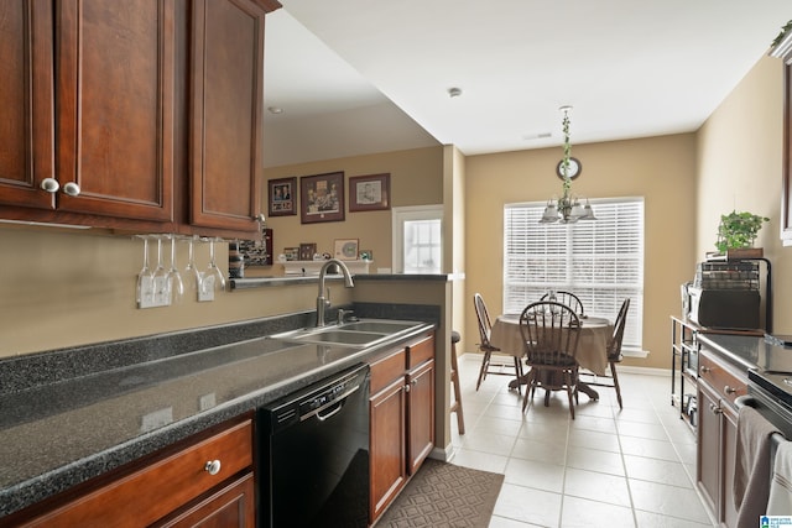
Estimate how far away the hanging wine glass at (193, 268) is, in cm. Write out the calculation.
Edges: (191, 236), (196, 300)
True size ≈ 27.5 cm
Size in the image = √((196 - 191)² + (300 - 236)²) = 64 px
Focal length ≈ 410 px
Depth = focal length × true size / size in the image = 410 × 27.5 / 64 = 176.2 cm
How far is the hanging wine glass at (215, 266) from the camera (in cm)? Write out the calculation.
Edges: (210, 237), (222, 289)
True size ≈ 24.1 cm
Size in the image = √((222 - 210)² + (289 - 237)²) = 53 px
Depth = focal length × true size / size in the image = 410 × 24.1 / 53 = 186.4 cm
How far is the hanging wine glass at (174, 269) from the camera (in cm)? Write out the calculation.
Edges: (170, 235), (179, 299)
True size ≈ 25.8 cm
Size in the image = √((179 - 170)² + (299 - 235)²) = 65 px
Depth = focal length × true size / size in the image = 410 × 25.8 / 65 = 162.7 cm
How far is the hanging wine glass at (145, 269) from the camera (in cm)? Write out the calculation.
Edges: (146, 236), (144, 308)
True size ≈ 27.6 cm
Size in the image = √((146 - 144)² + (308 - 236)²) = 72 px
Depth = focal length × true size / size in the image = 410 × 27.6 / 72 = 157.2 cm
